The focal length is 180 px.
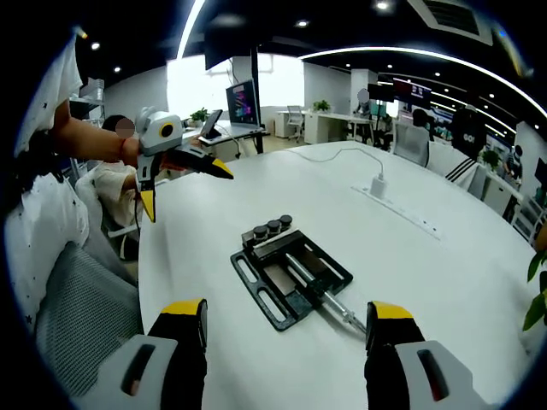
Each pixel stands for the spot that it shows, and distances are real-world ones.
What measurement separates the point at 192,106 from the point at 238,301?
442.6 cm

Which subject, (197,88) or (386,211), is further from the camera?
(197,88)

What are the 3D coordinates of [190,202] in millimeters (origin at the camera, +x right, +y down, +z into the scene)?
(-250, -38, 456)

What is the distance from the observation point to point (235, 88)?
0.744m

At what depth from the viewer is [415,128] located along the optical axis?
4.581 ft

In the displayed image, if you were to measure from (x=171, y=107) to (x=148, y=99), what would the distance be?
2.063 feet

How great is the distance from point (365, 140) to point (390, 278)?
13.727 feet

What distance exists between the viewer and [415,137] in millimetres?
1442

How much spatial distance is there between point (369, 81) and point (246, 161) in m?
5.292

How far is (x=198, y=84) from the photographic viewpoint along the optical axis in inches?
118.13

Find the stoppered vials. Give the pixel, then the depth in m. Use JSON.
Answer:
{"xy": [273, 227], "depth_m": 0.263}

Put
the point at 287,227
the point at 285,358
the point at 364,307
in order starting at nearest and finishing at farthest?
the point at 285,358
the point at 364,307
the point at 287,227

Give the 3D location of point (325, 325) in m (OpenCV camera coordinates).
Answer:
(0.057, 0.140, 0.200)

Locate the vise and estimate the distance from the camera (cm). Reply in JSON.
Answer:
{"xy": [291, 272], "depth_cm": 24.2}

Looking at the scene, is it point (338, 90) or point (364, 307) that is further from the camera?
point (338, 90)

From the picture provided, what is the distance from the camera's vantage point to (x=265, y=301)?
23.1 cm

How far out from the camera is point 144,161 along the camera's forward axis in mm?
227

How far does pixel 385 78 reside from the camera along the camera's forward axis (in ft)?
11.741

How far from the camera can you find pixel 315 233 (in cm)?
34.6
